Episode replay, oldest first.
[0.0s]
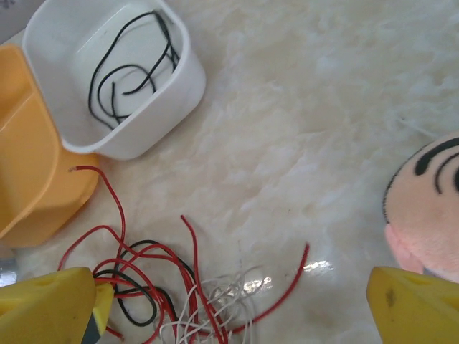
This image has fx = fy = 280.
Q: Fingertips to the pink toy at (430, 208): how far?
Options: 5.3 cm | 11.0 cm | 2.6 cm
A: 11.0 cm
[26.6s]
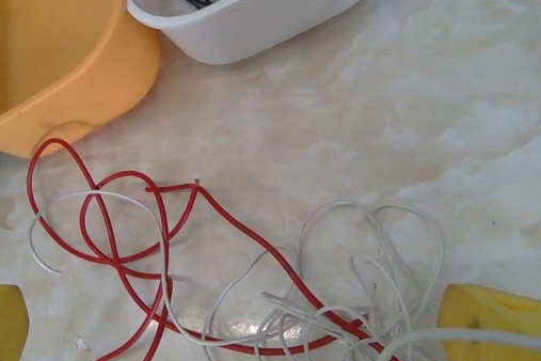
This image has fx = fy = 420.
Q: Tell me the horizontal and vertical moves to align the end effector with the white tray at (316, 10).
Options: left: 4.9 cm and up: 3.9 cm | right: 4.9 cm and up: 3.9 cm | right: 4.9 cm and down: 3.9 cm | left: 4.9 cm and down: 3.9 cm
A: right: 4.9 cm and up: 3.9 cm
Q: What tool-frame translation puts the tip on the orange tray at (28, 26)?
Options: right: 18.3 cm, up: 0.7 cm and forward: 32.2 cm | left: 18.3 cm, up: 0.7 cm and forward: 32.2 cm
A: left: 18.3 cm, up: 0.7 cm and forward: 32.2 cm
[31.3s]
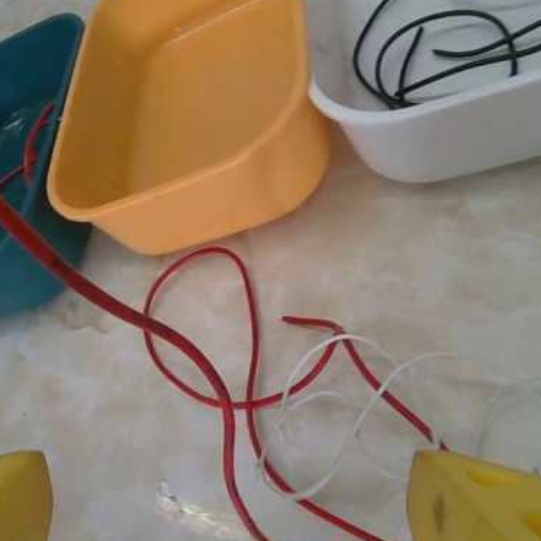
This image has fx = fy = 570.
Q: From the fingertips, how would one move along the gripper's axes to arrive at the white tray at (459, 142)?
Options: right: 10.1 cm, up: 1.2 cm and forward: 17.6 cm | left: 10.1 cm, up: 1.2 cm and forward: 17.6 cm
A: right: 10.1 cm, up: 1.2 cm and forward: 17.6 cm
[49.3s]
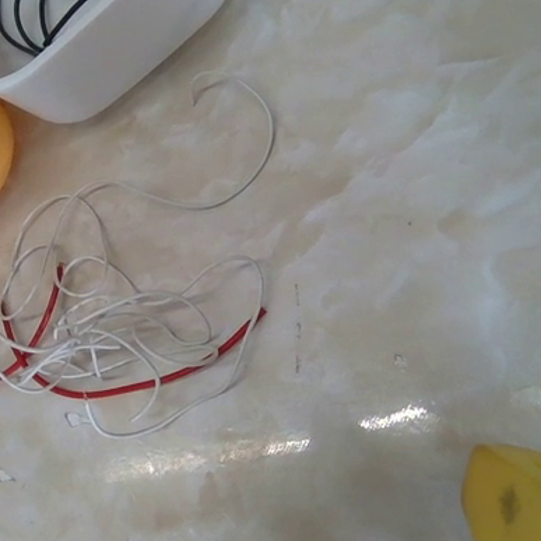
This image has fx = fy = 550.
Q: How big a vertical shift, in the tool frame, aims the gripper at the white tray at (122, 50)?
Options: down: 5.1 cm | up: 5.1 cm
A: up: 5.1 cm
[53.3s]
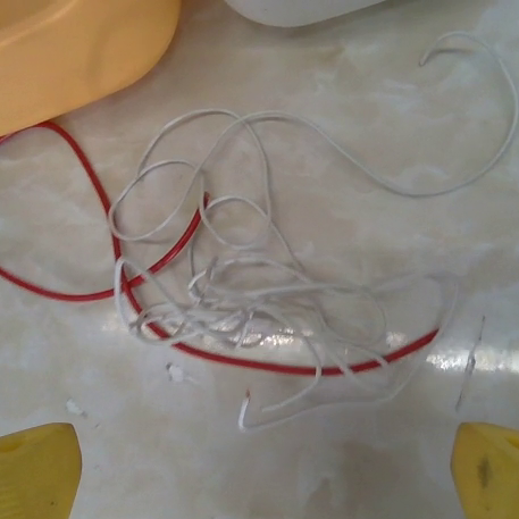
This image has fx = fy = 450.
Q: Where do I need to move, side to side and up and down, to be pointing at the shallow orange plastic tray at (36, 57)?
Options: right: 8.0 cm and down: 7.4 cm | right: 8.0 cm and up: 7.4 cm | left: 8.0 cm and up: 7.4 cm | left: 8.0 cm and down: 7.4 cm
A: left: 8.0 cm and up: 7.4 cm
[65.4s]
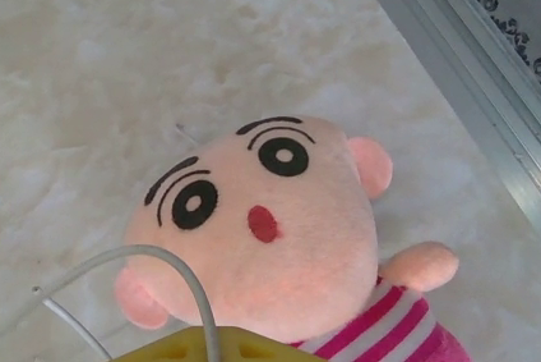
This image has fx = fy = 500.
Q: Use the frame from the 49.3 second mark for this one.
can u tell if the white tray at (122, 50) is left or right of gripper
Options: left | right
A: left
